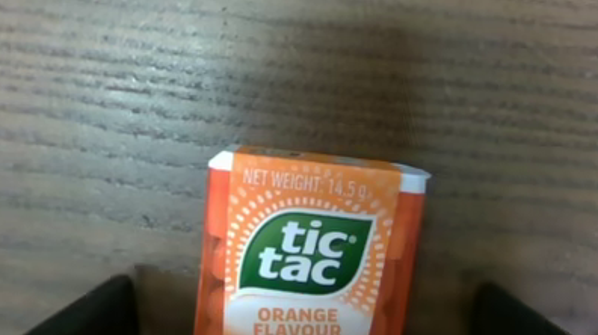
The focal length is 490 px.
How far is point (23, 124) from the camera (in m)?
0.097
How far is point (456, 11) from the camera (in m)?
0.098
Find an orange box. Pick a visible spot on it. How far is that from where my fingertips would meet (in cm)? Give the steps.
Where the fingertips would meet: pixel (293, 312), depth ≈ 9.6 cm
Orange box: pixel (311, 213), depth ≈ 7.8 cm
Ahead = object depth - fingertip depth = 7.8 - 9.6 = -1.8 cm
Right of the fingertips ≈ 0.3 cm
Down from the fingertips ≈ -2.3 cm
Distance = √(ahead² + right² + down²) = √((-1.8)² + 0.3² + (-2.3)²) = 2.9 cm
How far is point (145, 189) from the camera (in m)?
0.098
